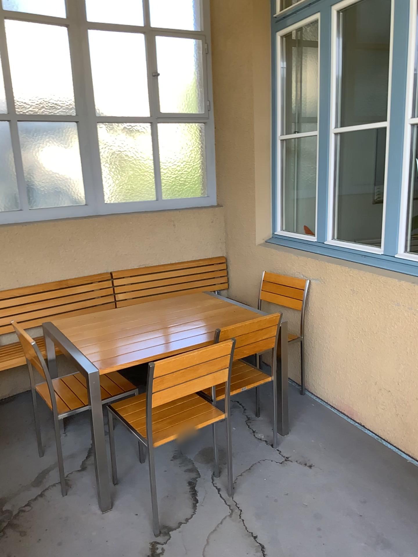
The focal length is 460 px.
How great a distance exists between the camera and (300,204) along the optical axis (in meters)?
4.04

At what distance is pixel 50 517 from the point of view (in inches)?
87.9

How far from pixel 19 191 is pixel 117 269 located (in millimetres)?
967

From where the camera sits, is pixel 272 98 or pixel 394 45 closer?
pixel 394 45

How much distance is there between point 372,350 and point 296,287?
2.45ft

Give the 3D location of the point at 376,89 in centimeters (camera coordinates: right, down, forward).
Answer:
(152, -165, 418)

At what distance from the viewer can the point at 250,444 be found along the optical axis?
2775 millimetres

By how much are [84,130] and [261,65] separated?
1460mm

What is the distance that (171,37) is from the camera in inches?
152

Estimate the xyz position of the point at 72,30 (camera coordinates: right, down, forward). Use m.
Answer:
(-1.03, -1.82, 3.50)

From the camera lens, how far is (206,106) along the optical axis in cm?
414

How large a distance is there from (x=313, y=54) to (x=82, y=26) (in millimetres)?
1816

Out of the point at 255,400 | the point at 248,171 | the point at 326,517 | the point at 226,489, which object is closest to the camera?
the point at 326,517

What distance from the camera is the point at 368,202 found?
4.36 meters

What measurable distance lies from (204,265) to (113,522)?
7.85 ft

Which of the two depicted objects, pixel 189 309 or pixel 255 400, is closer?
pixel 189 309

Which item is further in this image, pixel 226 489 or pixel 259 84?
pixel 259 84

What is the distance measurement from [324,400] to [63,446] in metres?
1.75

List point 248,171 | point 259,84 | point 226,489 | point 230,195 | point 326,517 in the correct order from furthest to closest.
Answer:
point 230,195 > point 248,171 > point 259,84 > point 226,489 > point 326,517

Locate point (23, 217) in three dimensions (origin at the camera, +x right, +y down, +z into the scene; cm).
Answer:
(-138, -41, 349)

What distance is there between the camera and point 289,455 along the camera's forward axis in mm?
2654

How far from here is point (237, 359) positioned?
2857 mm

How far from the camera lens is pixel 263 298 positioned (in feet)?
11.5
